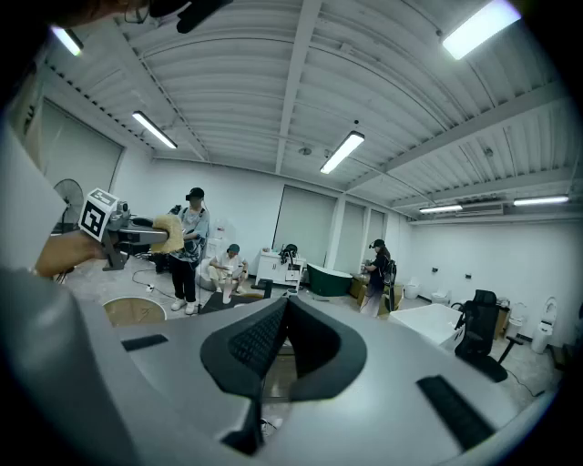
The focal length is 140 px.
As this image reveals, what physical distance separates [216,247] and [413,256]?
5.987 meters

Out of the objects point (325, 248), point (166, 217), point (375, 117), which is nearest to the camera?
point (166, 217)

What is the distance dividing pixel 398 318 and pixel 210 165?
4.721m

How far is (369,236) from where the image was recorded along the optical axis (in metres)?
3.979

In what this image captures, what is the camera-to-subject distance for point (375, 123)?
1336mm

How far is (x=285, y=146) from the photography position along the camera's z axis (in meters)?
2.341

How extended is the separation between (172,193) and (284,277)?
3.574 m

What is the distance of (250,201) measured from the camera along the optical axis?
10.717 feet

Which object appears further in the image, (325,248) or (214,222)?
(325,248)

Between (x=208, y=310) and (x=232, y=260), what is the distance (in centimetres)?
180.5

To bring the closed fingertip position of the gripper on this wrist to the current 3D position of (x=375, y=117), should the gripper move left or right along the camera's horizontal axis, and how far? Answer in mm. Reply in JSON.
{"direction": "right", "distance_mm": 1018}

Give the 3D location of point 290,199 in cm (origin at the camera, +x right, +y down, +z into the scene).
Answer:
(-9.6, -81.4, 354.8)

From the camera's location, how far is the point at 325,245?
3765mm

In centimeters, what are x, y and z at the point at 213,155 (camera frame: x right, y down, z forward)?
(-199.7, -188.3, 287.1)

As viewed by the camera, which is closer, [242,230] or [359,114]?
[359,114]

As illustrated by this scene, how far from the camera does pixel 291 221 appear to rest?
11.671 ft

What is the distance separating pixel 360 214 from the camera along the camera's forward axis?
3.951 m

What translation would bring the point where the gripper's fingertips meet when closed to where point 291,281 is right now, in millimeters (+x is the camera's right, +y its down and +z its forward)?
(-34, 1097, 2851)

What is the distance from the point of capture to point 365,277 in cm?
326.6

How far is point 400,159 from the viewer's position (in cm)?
173.6

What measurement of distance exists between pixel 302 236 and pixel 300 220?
419mm

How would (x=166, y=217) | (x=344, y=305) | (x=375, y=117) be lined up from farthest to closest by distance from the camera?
1. (x=344, y=305)
2. (x=375, y=117)
3. (x=166, y=217)

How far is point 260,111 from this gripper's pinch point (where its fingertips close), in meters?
2.240

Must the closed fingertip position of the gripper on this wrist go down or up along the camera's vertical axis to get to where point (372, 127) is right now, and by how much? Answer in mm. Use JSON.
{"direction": "up", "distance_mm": 1438}

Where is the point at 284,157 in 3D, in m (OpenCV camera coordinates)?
(-0.195, -1.579, 2.718)

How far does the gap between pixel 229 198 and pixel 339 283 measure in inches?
132.66

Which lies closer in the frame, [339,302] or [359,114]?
[359,114]
